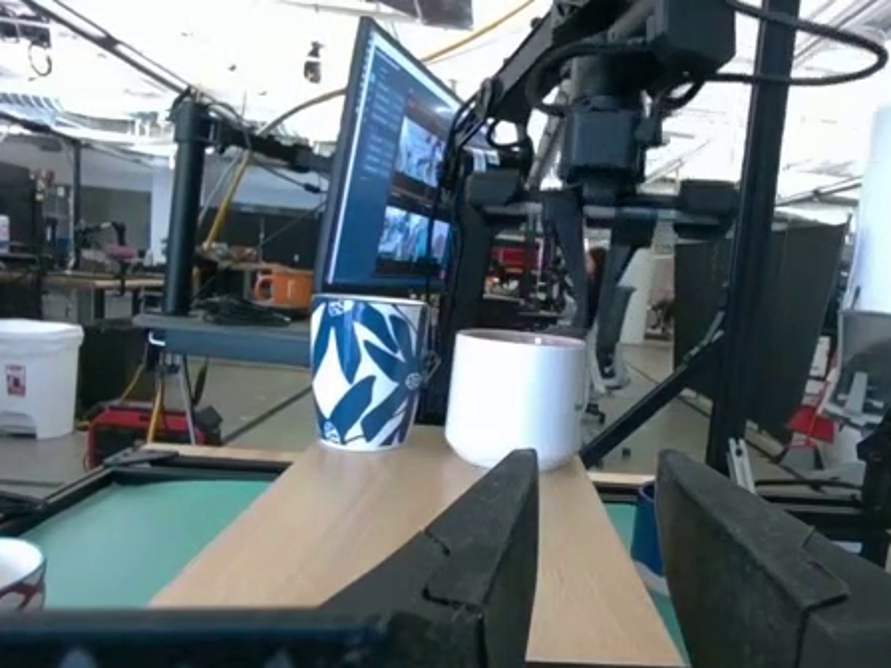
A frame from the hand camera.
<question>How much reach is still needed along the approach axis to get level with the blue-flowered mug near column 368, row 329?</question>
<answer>0.319 m</answer>
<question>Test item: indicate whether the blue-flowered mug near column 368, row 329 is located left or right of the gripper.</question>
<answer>left</answer>
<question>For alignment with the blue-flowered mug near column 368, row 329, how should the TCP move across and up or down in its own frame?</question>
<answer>left by 0.127 m and down by 0.071 m</answer>
